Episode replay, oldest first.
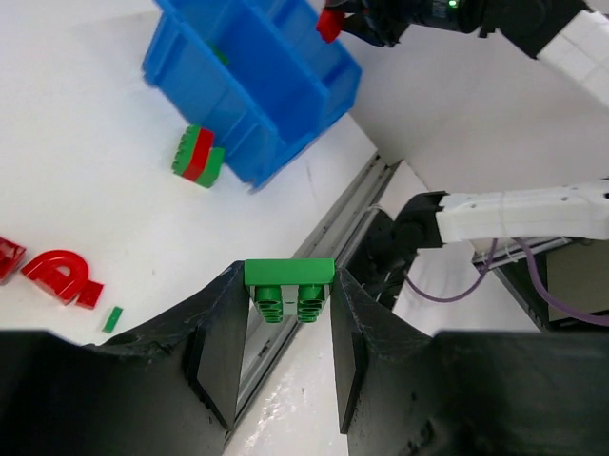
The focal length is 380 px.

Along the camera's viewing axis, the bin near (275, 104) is 581 mm out.
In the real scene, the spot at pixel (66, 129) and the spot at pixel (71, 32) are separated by 145 mm, point to point.
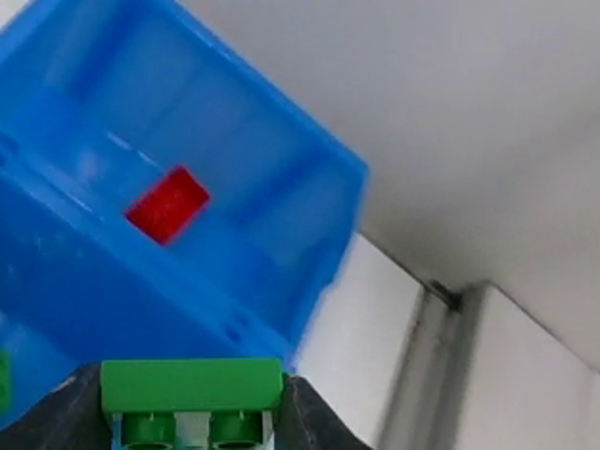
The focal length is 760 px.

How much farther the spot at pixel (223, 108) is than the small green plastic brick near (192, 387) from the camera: 331 mm.
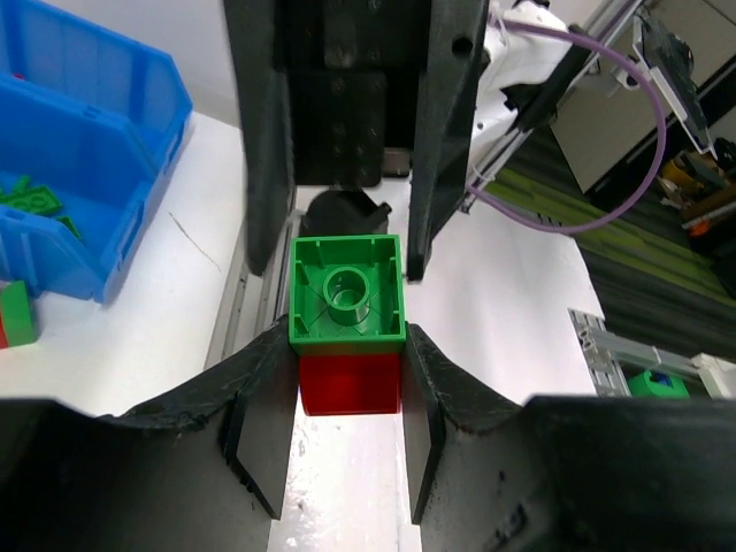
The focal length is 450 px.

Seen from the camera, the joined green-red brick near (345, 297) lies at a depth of 139 mm.
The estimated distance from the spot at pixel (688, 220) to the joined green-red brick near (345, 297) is 4674 mm.
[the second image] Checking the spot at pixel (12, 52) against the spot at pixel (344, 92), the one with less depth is the spot at pixel (12, 52).
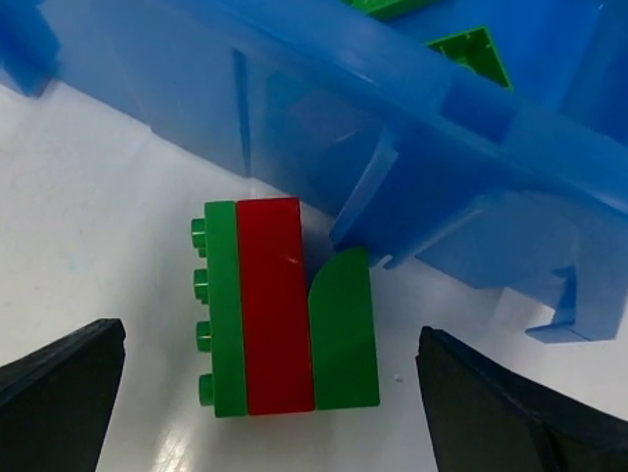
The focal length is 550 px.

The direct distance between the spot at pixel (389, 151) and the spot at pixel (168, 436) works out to 128 mm.
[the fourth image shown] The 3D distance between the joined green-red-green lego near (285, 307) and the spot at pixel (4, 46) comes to 117 mm.
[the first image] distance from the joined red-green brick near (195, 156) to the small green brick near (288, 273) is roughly 363 mm
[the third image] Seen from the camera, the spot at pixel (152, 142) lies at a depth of 594 mm.
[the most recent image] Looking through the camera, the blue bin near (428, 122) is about 88 mm away.
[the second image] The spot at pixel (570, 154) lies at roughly 554 mm from the camera.
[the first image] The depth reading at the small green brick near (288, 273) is 132 mm.
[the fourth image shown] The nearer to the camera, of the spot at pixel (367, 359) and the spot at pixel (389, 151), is the spot at pixel (389, 151).
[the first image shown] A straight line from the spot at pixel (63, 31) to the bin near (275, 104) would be 284 mm long.
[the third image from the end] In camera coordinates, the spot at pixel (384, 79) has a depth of 559 mm.
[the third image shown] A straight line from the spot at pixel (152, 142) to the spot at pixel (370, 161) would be 504 mm long.
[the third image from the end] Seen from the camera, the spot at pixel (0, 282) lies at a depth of 382 mm.
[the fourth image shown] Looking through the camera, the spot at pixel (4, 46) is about 165 mm away.
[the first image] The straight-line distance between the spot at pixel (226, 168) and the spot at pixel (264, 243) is 117 mm.
